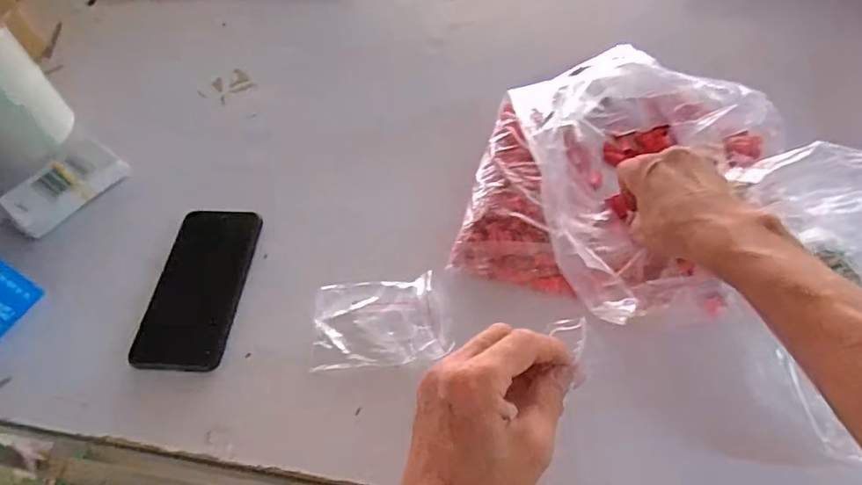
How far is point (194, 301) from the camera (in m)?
0.477
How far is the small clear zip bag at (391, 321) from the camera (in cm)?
44.5
